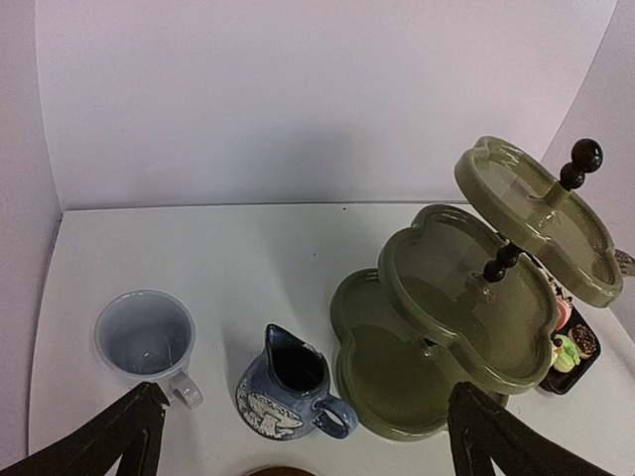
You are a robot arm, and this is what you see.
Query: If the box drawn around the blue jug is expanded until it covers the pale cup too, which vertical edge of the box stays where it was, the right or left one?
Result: right
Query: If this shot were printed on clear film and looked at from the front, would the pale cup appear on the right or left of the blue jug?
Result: left
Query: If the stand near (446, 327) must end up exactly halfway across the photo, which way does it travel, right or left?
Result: left
